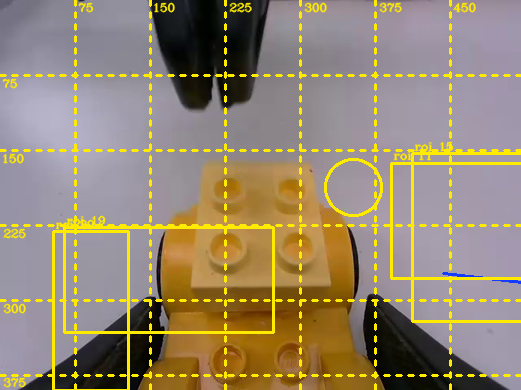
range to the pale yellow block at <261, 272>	0.08 m
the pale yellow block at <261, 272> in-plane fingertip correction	0.00 m left / 0.02 m up
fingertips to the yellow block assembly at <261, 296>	0.02 m
